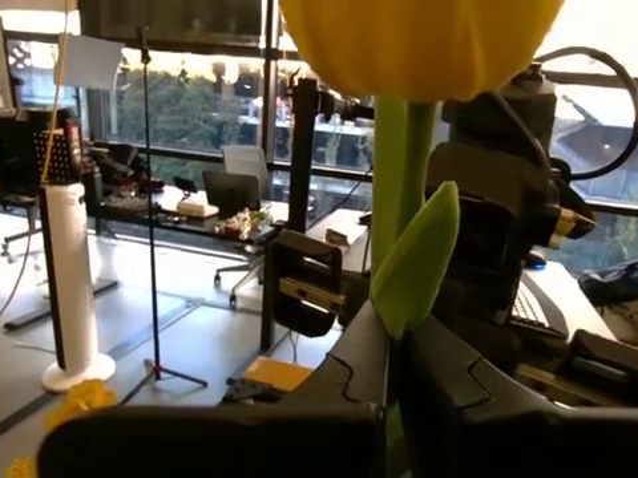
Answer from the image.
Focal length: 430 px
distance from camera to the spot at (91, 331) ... 215.1 cm
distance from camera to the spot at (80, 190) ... 194.9 cm
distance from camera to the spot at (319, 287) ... 21.2 cm
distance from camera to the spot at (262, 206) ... 241.9 cm
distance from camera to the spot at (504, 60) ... 7.6 cm
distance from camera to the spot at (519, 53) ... 7.7 cm
